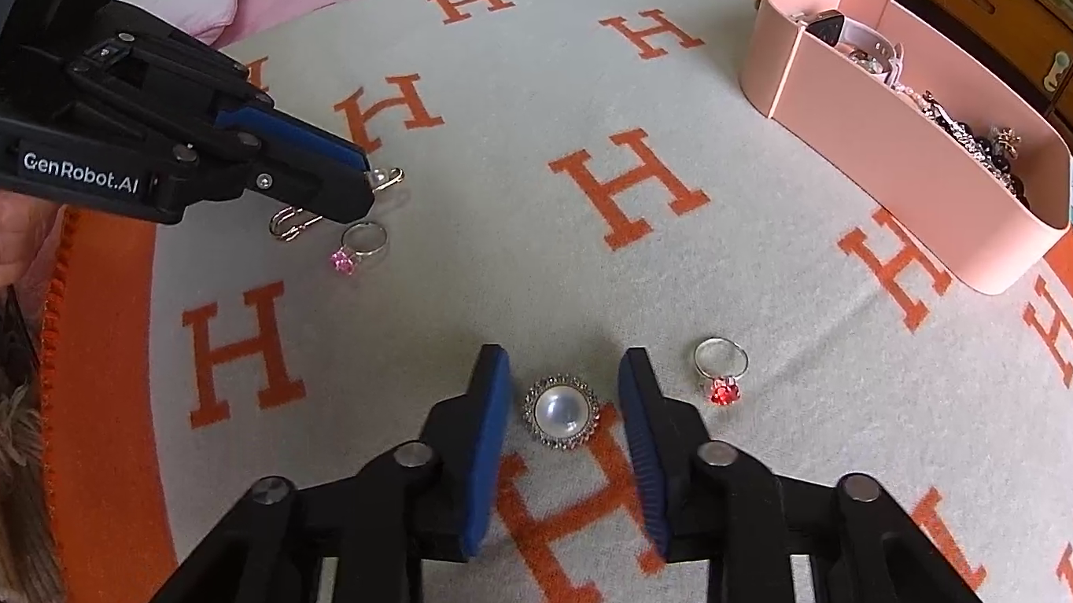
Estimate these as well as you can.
Prompt: Does the round pearl brooch measure over 0.0087 m across? (yes/no)
Response: yes

Prompt: Centring the pink organizer box @ (x=894, y=155) horizontally in the frame: does it need to travel right or left?
Response: left

Prompt: Pretend the robot grabs the round pearl brooch and brings it to the pink organizer box @ (x=894, y=155). Does the gripper carry it left or right in the frame?
Response: right

Prompt: On the screen, to get to the pink organizer box @ (x=894, y=155), which vertical direction does the round pearl brooch need to take?
Response: up

